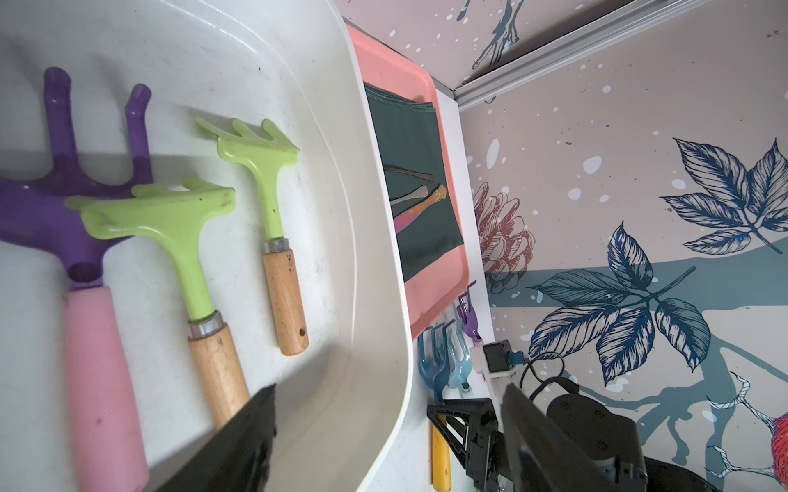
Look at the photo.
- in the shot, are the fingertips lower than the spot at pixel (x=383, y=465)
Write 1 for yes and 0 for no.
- 0.
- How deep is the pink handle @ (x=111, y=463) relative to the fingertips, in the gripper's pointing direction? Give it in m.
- ~0.011 m.
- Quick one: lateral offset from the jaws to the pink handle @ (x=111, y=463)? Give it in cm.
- Left 13.4 cm.
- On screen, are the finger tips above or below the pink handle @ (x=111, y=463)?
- Above.
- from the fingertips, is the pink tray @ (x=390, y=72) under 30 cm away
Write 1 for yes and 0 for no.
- 0
